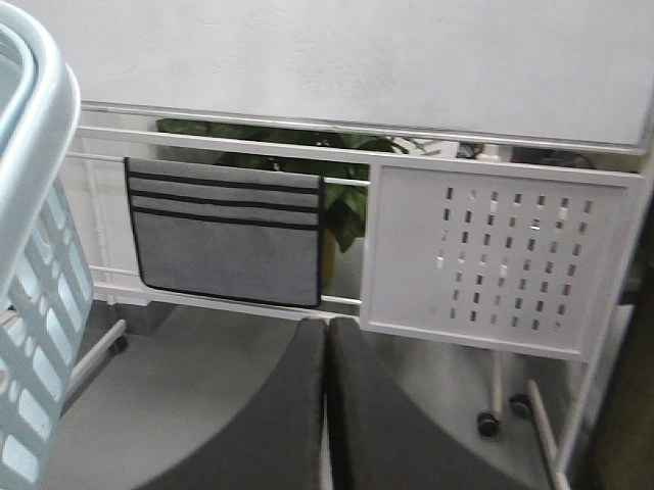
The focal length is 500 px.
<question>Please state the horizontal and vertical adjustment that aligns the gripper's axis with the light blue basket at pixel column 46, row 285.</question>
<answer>12 centimeters to the left, then 3 centimeters down</answer>
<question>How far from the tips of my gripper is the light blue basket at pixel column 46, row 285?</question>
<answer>approximately 15 centimeters</answer>
